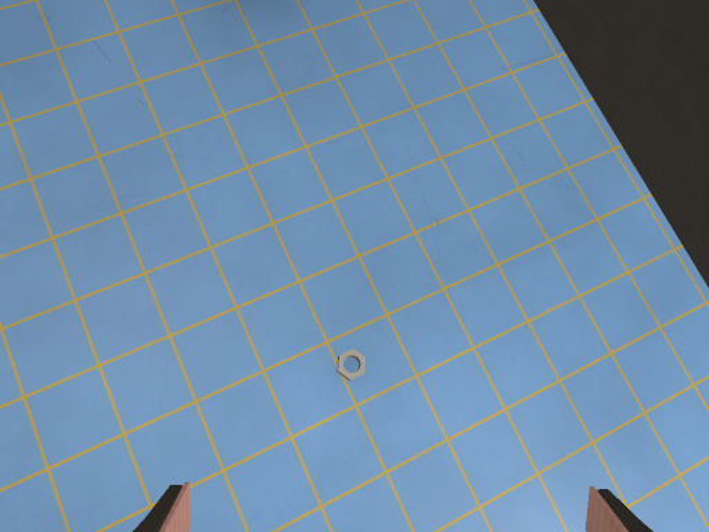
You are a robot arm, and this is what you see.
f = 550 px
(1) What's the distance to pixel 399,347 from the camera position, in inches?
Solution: around 8.1 in
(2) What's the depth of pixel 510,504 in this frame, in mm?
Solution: around 196 mm
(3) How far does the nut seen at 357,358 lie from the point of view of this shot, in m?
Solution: around 0.198 m
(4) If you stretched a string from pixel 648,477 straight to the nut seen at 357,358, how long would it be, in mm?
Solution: around 118 mm
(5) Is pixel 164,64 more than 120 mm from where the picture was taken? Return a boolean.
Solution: true
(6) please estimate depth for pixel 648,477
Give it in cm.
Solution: around 20.6 cm
